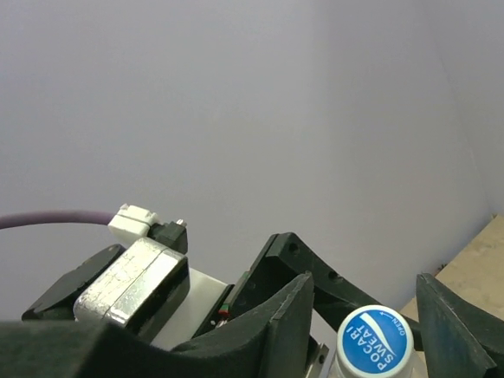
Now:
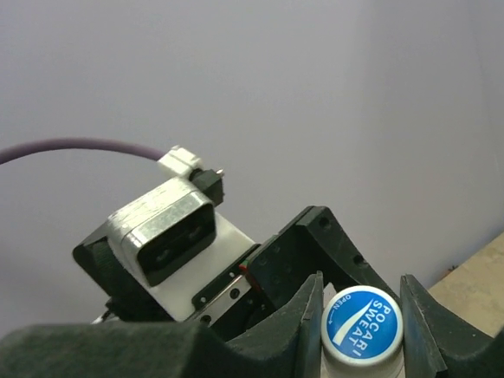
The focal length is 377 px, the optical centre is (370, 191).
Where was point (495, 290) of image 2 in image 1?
[486, 284]
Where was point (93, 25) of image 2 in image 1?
[30, 66]
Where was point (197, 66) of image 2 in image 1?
[148, 95]
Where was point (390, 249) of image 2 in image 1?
[375, 256]
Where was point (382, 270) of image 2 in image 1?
[369, 278]
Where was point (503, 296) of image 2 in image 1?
[494, 289]
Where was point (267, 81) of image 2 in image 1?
[224, 102]
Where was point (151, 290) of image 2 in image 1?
hidden
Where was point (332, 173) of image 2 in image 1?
[305, 187]
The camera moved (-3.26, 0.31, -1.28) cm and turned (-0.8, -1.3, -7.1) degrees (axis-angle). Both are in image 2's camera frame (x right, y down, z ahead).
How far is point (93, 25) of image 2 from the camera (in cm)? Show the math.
Match in image 1: (30, 66)
Lens distortion: too large to triangulate
Depth ≈ 51.6 cm
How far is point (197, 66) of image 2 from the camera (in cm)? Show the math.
Match in image 1: (148, 95)
Lens distortion: small
Without the rotation = (148, 95) rotated by (0.8, 1.3, 7.1) degrees = (172, 65)
Parallax in x = 172 − 197 = -25 px
Pixels from centre = 172 − 370 = -198 px
Depth = (focal length × move right − pixels from centre × move ahead) ÷ parallax = (377 × (-3.26) − (-198) × (-1.28)) ÷ (-25) = (-1229.02 − 253.44) ÷ (-25) = -1482.46 ÷ (-25) = 59.3 cm
